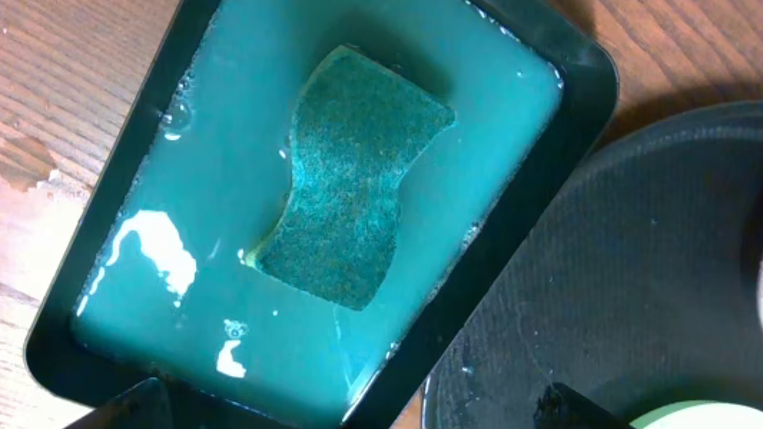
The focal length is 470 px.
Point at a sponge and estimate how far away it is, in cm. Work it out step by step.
Position in the image: (368, 120)
Opposite edges: (296, 288), (393, 73)
Apparent size = √((393 - 296)² + (288 - 73)²) = 236 px
Actual size ≈ 11.3 cm
Distance = focal length × actual size / apparent size = 470 × 11.3 / 236 = 22.5 cm
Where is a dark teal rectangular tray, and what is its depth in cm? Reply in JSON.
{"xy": [82, 376], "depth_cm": 24.0}
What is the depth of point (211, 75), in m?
0.219
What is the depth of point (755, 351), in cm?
33.5
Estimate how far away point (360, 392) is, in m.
0.293
